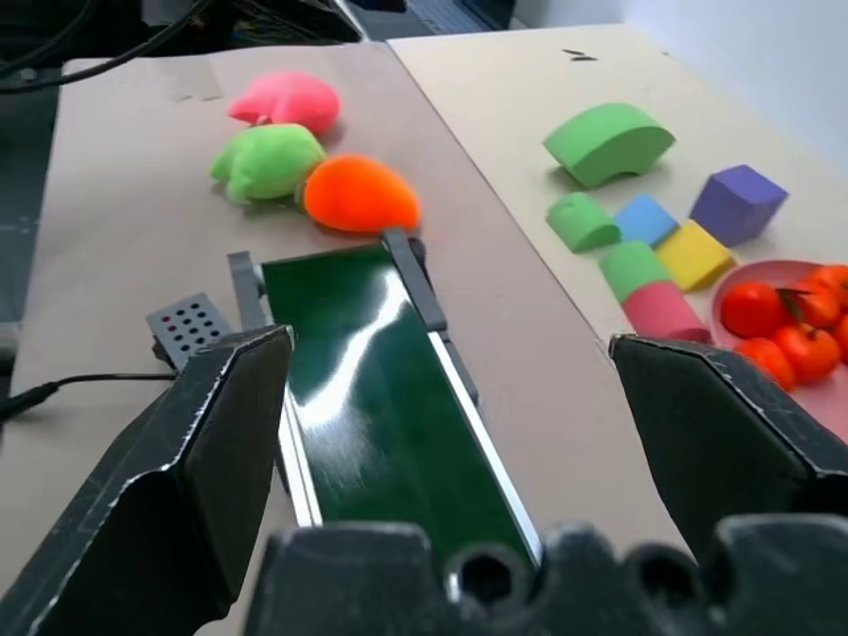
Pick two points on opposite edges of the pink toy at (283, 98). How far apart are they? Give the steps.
Physical size ≈ 9.5 cm
Edges: (244, 92), (339, 107)
Apparent size = √((339 - 244)² + (107 - 92)²) = 96 px
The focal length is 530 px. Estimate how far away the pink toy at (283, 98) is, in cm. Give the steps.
Depth = focal length · physical size / apparent size = 530 · 9.5 / 96 = 52.4 cm
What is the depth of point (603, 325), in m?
0.404
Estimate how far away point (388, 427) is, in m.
0.260
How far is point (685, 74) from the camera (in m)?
0.744
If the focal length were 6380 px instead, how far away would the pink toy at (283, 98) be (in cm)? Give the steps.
Depth = focal length · physical size / apparent size = 6380 · 9.5 / 96 = 631.4 cm
